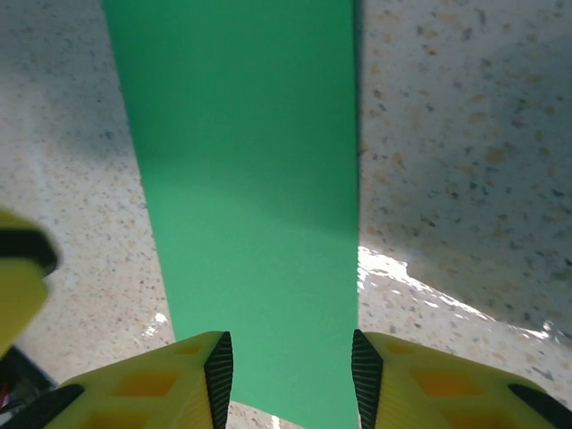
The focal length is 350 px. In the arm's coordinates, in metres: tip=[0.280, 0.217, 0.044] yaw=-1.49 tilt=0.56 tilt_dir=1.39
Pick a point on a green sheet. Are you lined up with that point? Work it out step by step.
Green sheet: at (239, 88)
Spot straight below the gripper: (346, 287)
Error right in the image ≈ -0.042 m
Error up in the image ≈ 0.067 m
Image right, in the arm's axes = (cos(yaw), sin(yaw)) = (cos(-1.49), sin(-1.49)) = (0.081, -0.997)
Image up, in the arm's axes = (-sin(yaw), cos(yaw)) = (0.997, 0.081)
Move = error right * image right + error up * image up = -0.042 * (0.081, -0.997) + 0.067 * (0.997, 0.081) = (0.063, 0.047) m
New position = tip + move = (0.280, 0.217) + (0.063, 0.047) = (0.343, 0.264) m
Length of the move = sqrt(0.063^2 + 0.047^2) = 0.079 m
Lined up (within 0.02 m)? 0.079 >= 0.02, so no
